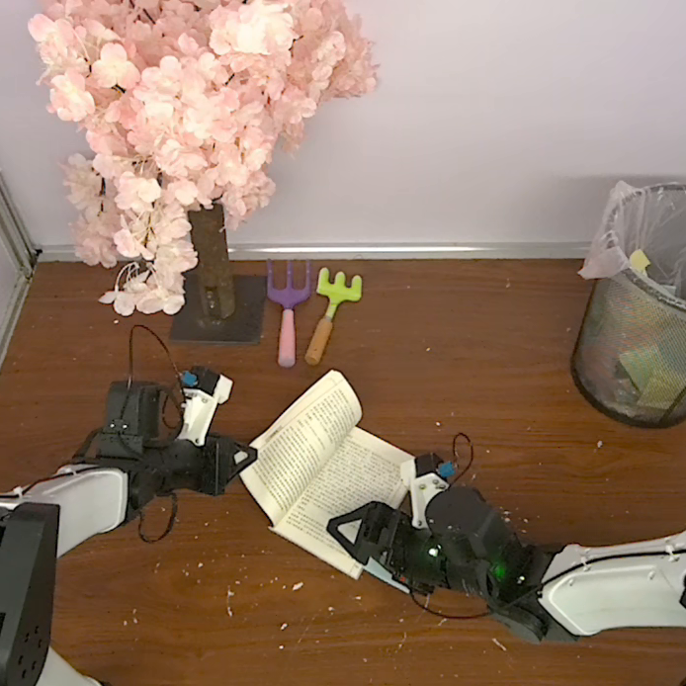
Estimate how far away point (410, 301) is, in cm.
118.2
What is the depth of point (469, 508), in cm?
68.9
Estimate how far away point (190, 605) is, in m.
0.865
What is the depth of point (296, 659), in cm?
82.5
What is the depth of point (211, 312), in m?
1.130
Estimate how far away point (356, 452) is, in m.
0.982
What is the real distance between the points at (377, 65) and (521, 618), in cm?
72.0
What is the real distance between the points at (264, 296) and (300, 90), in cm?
41.0
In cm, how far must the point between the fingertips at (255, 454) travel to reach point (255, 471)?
2.2
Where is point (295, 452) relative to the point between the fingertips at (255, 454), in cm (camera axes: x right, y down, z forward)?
5.2, -0.4, -0.8
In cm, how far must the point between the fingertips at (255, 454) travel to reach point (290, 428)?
5.5
